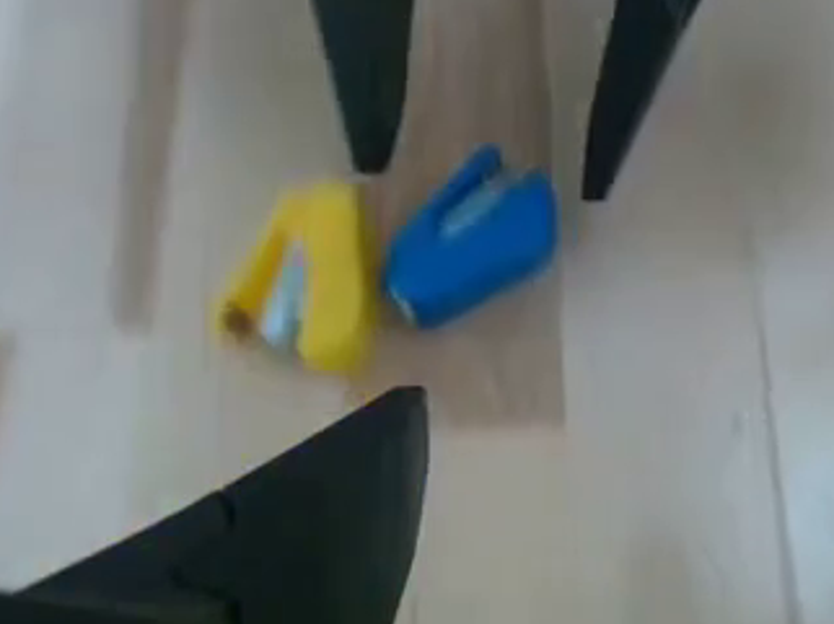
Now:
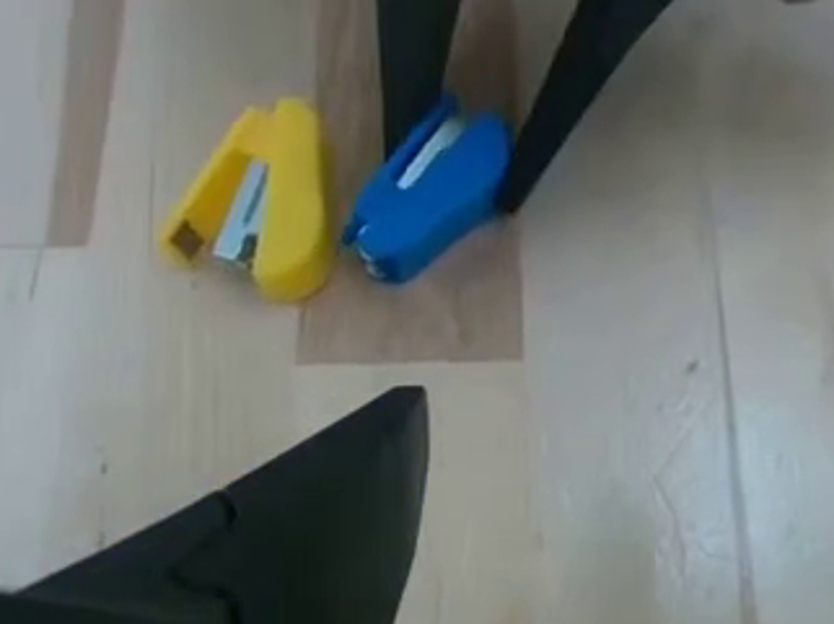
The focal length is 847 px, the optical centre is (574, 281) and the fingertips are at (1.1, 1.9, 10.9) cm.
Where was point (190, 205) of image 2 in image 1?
[239, 288]
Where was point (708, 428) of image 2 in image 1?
[755, 487]
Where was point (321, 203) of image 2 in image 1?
[361, 282]
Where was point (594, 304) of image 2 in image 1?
[636, 360]
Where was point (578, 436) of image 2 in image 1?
[623, 494]
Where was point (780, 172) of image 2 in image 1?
[825, 210]
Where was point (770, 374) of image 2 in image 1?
[816, 423]
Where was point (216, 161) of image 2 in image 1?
[261, 245]
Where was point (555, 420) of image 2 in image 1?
[599, 480]
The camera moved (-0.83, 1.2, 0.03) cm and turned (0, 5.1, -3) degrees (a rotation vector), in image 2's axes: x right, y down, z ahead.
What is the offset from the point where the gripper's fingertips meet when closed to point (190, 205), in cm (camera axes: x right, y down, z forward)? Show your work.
Same point in image 1: (239, 288)
Lens distortion: small
Without the rotation = (239, 288) rotated by (0, -5.1, 3) degrees = (149, 268)
Shift in y = 268 - 205 = 63 px
Pixels from centre = 268 - 281 = -13 px
Depth = (focal length * move down - pixels from centre * move ahead) / shift = (847 * 1.2 - (-13) * 0.03) / 63 = (1016.4 - (-0.39)) / 63 = 1016.79 / 63 = 16.1 cm
Right of the camera = (x - centre x) * depth / focal length = (190 - 574) * 16.1 / 847 = -7.3 cm
Down from the camera = (y - centre y) * depth / focal length = (205 - 281) * 16.1 / 847 = -1.4 cm
From the fingertips = (right, down, depth) - fingertips = (-7.3, -1.4, 16.1) - (1.1, 1.9, 10.9) = (-8.4, -3.3, 5.2) cm
Is that point where the fingertips would close? no
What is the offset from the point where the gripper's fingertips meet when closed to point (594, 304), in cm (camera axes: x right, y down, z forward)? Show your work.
Same point in image 1: (636, 360)
Lens distortion: small
Without the rotation = (636, 360) rotated by (0, -5.1, 3) degrees = (556, 361)
Shift in y = 361 - 304 = 57 px
Pixels from centre = 361 - 281 = 80 px
Depth = (focal length * move down - pixels from centre * move ahead) / shift = (847 * 1.2 - 80 * 0.03) / 57 = (1016.4 - 2.4) / 57 = 1014 / 57 = 17.8 cm
Right of the camera = (x - centre x) * depth / focal length = (594 - 574) * 17.8 / 847 = 0.4 cm
Down from the camera = (y - centre y) * depth / focal length = (304 - 281) * 17.8 / 847 = 0.5 cm
From the fingertips = (right, down, depth) - fingertips = (0.4, 0.5, 17.8) - (1.1, 1.9, 10.9) = (-0.7, -1.4, 6.9) cm
Is that point where the fingertips would close? no
